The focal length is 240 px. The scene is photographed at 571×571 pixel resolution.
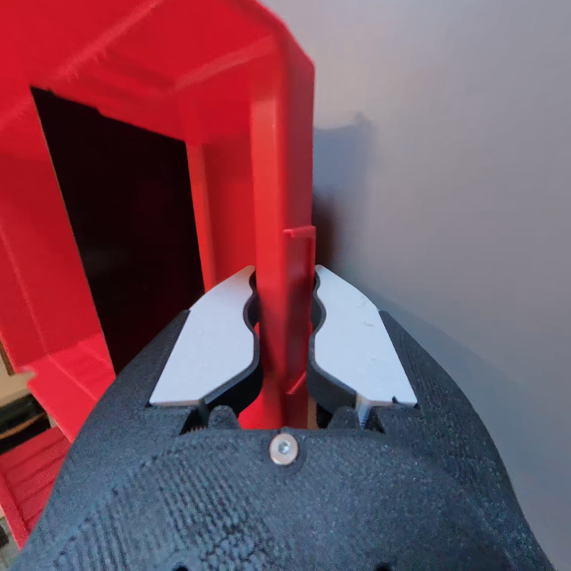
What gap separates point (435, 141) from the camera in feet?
0.33

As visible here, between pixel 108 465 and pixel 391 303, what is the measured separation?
12.5cm

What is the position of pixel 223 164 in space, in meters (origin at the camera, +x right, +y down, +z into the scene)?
(-0.037, -0.072, 0.142)

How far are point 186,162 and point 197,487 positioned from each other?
163mm

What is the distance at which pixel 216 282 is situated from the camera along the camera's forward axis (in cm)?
17.8

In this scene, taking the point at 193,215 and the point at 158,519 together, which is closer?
the point at 158,519

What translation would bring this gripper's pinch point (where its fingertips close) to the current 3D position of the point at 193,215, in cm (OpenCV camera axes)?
(-6.2, -3.9, 1.9)

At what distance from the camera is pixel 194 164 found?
0.495 ft

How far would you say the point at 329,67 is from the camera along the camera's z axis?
0.374ft

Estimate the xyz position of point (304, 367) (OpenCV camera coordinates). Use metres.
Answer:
(0.010, 0.043, 0.125)

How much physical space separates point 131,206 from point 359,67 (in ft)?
0.43

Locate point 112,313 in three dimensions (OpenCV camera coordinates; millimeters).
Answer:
(-95, 15, 132)

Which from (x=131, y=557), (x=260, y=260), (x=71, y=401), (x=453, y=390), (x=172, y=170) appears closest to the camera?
(x=131, y=557)

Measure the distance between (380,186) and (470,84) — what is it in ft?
0.15

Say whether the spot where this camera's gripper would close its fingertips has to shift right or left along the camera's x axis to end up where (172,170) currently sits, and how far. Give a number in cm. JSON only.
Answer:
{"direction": "left", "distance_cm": 6.8}

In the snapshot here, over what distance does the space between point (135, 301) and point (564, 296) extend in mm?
202

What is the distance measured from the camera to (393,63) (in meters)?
0.10

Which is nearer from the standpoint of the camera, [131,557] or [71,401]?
[131,557]

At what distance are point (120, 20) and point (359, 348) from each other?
120mm

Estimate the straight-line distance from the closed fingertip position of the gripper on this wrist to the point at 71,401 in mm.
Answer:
202

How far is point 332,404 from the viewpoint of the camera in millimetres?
71

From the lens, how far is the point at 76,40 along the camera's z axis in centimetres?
7.6

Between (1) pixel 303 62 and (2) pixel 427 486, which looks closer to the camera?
(2) pixel 427 486

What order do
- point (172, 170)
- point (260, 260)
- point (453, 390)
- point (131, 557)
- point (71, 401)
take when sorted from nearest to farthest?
point (131, 557), point (453, 390), point (260, 260), point (172, 170), point (71, 401)

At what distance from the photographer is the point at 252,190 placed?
13.7 centimetres

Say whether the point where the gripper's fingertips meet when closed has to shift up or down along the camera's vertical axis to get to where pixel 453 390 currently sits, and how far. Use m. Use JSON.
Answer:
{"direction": "down", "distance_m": 0.038}

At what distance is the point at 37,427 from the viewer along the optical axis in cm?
240.2
